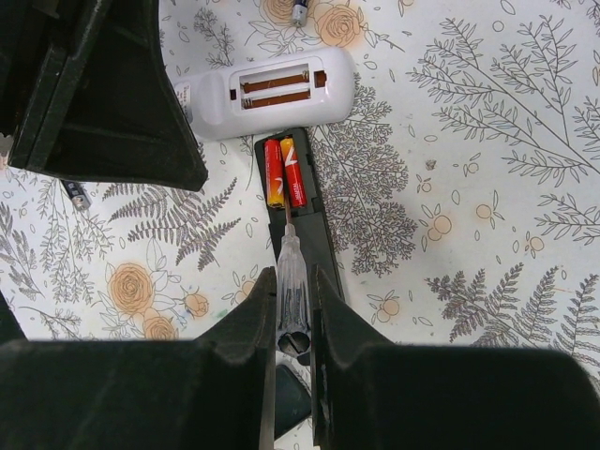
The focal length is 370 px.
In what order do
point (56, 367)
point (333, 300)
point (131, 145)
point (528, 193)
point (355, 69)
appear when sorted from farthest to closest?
point (355, 69) → point (528, 193) → point (131, 145) → point (333, 300) → point (56, 367)

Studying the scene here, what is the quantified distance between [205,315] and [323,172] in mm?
132

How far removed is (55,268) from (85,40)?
0.24 meters

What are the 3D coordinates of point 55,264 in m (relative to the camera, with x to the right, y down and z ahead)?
(-0.200, 0.029, 0.298)

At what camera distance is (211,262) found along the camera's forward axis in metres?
0.26

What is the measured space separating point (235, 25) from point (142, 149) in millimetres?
138

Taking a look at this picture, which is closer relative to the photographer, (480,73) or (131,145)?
(131,145)

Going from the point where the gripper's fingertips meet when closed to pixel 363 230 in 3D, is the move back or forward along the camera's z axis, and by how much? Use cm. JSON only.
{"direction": "forward", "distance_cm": 8.5}

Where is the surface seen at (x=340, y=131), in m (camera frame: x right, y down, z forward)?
(0.026, -0.062, 0.236)

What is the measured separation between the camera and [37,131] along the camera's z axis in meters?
0.13

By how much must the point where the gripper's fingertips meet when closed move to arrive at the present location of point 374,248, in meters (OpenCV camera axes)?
(0.048, -0.007, 0.083)

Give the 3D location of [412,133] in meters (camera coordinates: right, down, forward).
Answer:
(0.068, -0.058, 0.224)

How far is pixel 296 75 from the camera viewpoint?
0.745 ft

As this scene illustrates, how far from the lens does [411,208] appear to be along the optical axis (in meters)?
0.23

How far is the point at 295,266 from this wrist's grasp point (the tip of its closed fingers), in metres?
0.005

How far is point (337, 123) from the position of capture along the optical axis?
0.24m

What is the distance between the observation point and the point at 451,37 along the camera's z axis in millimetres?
217

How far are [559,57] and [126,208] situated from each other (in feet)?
0.98

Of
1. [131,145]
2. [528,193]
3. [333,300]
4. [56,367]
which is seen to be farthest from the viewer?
[528,193]

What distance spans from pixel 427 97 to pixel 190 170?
146mm

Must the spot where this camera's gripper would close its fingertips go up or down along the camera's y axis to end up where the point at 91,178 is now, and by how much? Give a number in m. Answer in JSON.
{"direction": "up", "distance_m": 0.040}

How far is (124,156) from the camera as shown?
163 millimetres

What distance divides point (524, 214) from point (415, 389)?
21.5 cm

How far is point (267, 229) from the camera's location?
0.25 m

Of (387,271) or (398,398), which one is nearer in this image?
(398,398)

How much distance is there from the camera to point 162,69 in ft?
0.46

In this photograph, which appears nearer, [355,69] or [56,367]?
[56,367]
